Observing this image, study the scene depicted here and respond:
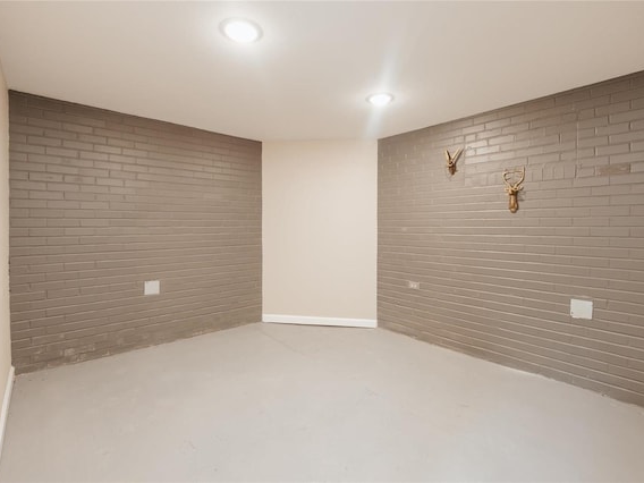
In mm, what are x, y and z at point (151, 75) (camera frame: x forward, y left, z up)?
(2490, 1211, 1178)

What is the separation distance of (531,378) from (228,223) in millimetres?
3412

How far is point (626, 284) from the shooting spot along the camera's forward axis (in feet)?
8.16

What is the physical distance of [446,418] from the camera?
2278 millimetres

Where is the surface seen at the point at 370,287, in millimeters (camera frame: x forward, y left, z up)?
(4336, -592, -566)

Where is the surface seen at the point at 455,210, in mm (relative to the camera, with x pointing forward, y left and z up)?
(3538, -1335, 312)

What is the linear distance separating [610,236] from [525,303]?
81cm

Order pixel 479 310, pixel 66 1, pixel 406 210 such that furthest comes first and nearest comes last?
pixel 406 210
pixel 479 310
pixel 66 1

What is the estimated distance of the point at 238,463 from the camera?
6.06ft

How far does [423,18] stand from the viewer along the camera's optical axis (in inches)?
71.7

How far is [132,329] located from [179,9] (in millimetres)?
2912

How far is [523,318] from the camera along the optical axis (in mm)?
3039

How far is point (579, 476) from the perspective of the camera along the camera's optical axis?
1.77 m

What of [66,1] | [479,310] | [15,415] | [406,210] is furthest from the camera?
[406,210]

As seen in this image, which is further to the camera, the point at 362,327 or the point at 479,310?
the point at 362,327

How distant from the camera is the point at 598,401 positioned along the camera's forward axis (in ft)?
8.21

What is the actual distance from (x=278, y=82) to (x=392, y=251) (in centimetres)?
232

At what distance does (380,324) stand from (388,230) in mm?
1152

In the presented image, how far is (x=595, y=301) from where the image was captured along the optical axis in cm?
263

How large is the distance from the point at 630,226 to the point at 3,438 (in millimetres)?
4179

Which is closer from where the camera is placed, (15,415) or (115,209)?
(15,415)

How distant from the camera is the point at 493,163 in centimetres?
322
